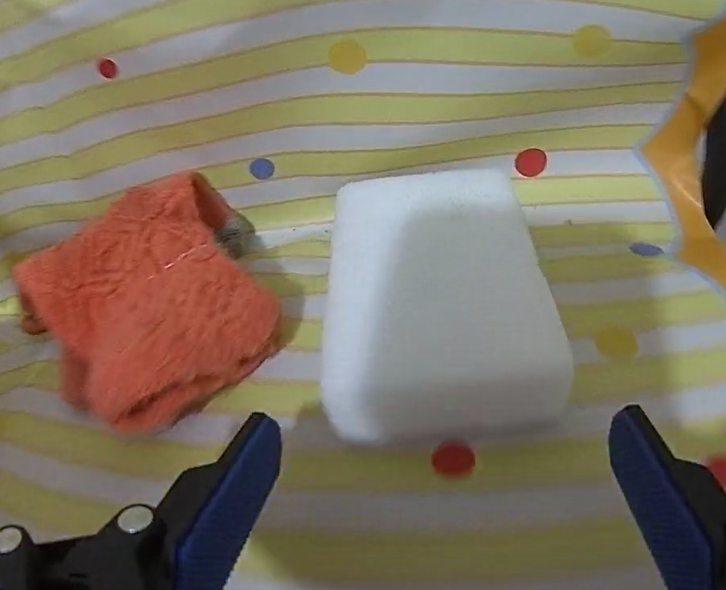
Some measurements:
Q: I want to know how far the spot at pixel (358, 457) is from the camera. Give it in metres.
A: 0.143 metres.
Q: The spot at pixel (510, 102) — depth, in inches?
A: That's 7.0 inches.
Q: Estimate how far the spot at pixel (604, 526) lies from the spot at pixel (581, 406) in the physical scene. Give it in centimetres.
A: Around 4.0 centimetres, point to point.
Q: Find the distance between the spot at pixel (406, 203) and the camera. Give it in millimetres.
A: 178 millimetres.
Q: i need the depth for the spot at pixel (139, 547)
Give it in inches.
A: About 2.7 inches.
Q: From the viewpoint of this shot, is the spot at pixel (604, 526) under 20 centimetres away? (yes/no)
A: yes
